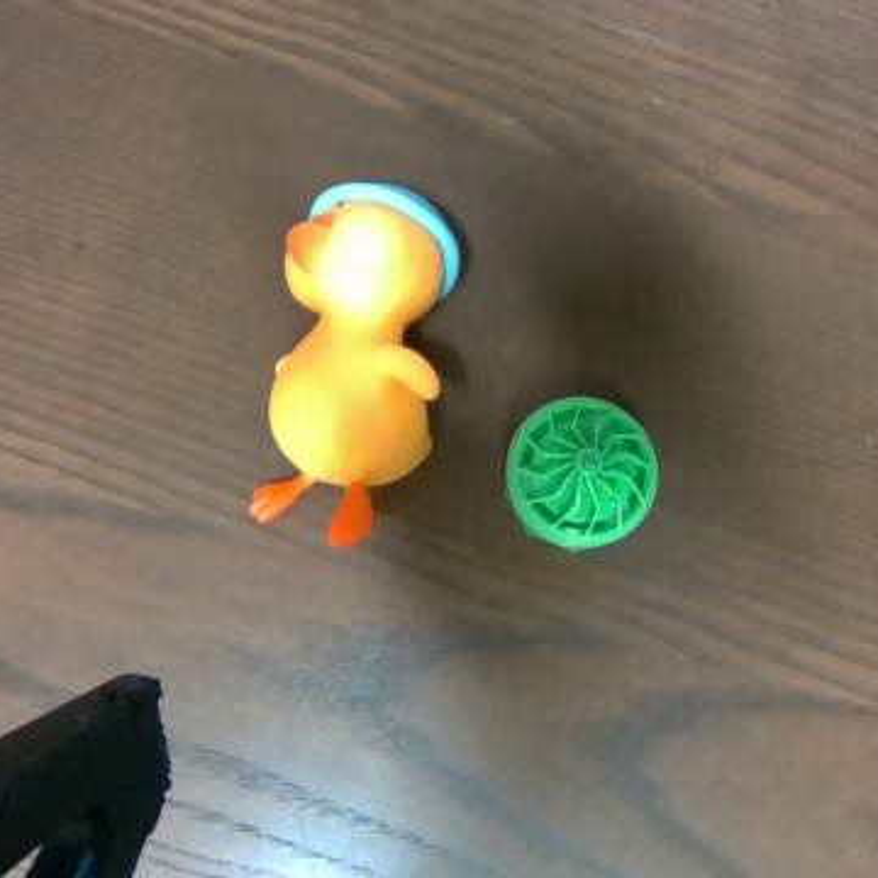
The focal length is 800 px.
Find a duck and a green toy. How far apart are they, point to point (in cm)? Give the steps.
Duck: pixel (371, 259), depth ≈ 25.5 cm
Green toy: pixel (584, 454), depth ≈ 26.5 cm
Difference in the image plane ≈ 9.3 cm
Depth difference = 26.5 − 25.5 = 1.0 cm
Straight-line distance = √(difference in the image plane² + depth difference²) = √(9.3² + 1.0²) = 9.4 cm
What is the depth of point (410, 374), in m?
0.245
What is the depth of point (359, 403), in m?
0.246
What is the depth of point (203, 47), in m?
0.319
